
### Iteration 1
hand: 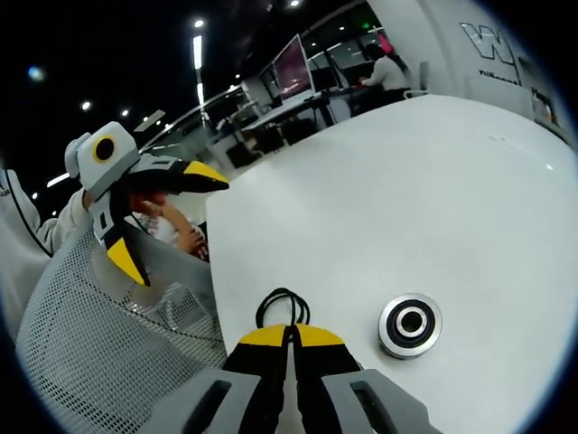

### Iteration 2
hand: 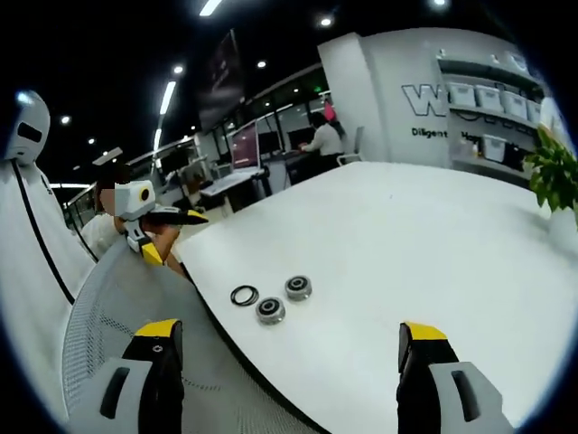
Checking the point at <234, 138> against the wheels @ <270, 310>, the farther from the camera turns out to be the point at <234, 138>.
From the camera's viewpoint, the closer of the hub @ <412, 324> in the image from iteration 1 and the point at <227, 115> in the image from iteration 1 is the hub @ <412, 324> in the image from iteration 1.
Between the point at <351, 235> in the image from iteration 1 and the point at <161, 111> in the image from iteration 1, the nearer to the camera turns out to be the point at <351, 235> in the image from iteration 1.
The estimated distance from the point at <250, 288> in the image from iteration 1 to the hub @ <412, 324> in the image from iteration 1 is 5.9in.
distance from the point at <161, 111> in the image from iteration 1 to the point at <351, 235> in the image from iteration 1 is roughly 192.1in
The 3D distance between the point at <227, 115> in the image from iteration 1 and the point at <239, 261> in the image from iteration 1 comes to 144.8in.
